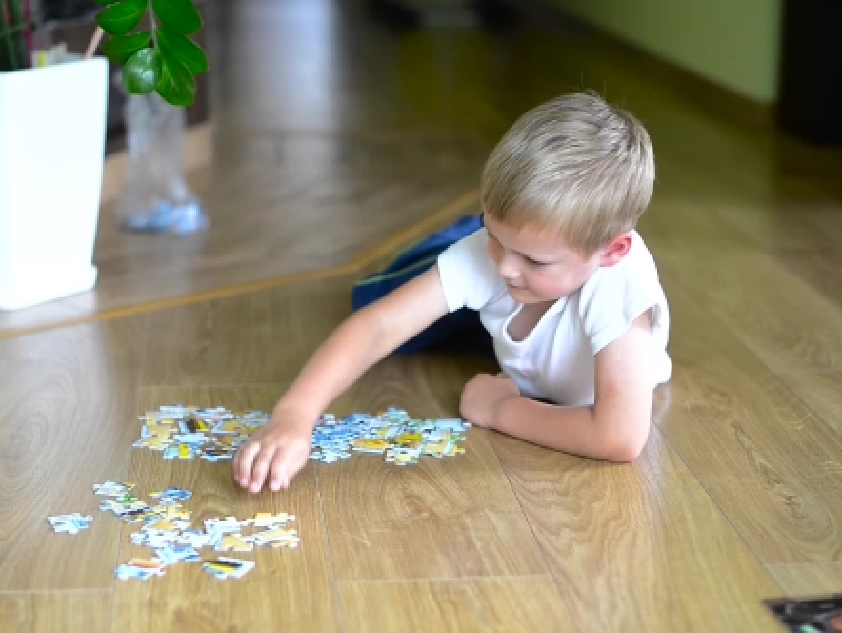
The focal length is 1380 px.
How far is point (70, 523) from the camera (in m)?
1.663
